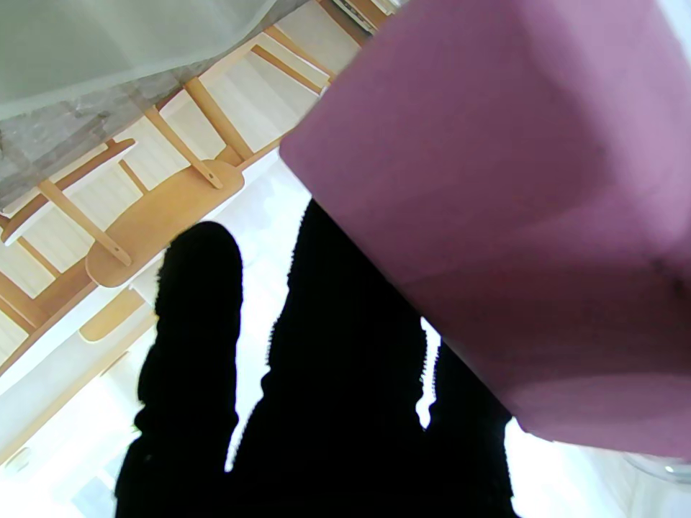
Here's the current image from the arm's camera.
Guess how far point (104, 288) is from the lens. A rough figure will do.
~39 centimeters
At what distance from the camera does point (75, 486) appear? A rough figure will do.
~37 centimeters
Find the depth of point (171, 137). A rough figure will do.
~43 centimeters
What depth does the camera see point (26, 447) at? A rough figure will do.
~37 centimeters
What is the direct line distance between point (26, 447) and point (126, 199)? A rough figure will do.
~25 centimeters
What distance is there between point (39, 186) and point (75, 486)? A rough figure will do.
~29 centimeters
